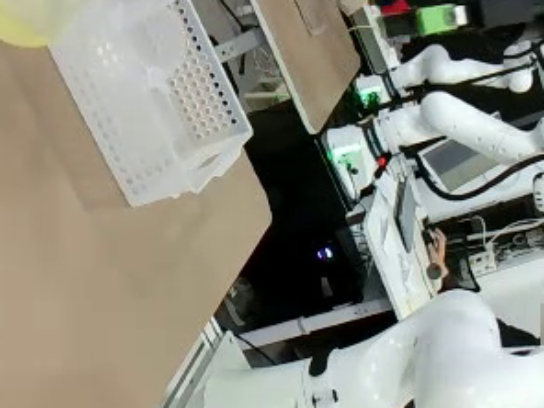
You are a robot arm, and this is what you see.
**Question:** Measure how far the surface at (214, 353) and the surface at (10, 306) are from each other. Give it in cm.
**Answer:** 51.3 centimeters

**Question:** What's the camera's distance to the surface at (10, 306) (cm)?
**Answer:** 44.5 centimeters

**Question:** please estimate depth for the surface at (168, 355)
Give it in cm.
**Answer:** 60.3 centimeters

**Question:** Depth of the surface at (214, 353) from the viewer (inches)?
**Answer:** 36.5 inches

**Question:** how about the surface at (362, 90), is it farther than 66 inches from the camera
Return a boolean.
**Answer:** true

